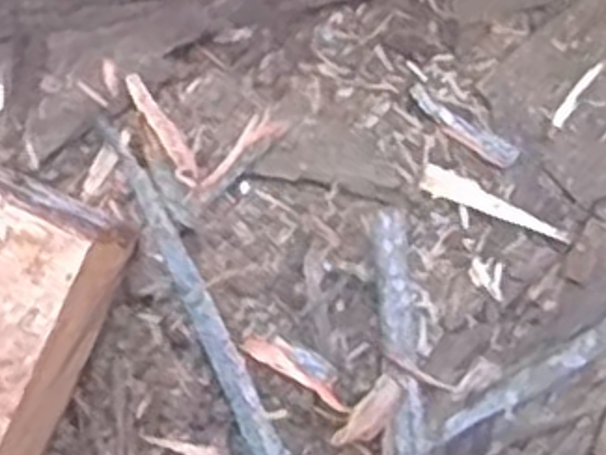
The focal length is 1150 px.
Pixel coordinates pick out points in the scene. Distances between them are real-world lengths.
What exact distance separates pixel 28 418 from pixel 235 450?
0.593ft

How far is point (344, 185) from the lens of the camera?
0.913 meters

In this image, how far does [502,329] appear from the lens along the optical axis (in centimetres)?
89.6

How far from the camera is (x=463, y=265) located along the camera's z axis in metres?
0.904

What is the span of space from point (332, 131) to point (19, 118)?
9.81 inches

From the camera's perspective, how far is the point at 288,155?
90.1 cm

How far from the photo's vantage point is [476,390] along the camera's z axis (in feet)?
2.915

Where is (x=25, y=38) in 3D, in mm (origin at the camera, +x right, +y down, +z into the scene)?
(-221, -150, 902)

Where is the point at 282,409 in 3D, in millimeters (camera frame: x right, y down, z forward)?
(-16, 138, 899)

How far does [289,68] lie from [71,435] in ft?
1.098

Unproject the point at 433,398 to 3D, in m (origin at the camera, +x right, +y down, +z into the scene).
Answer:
(0.098, 0.128, 0.888)

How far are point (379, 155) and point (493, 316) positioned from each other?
15.1 centimetres

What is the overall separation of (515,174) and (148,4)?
1.056 ft

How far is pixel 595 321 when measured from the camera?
2.899ft

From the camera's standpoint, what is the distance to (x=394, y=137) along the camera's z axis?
914mm

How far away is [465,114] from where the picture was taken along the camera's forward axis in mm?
921

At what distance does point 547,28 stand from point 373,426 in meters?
0.342

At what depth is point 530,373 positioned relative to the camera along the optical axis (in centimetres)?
88.6
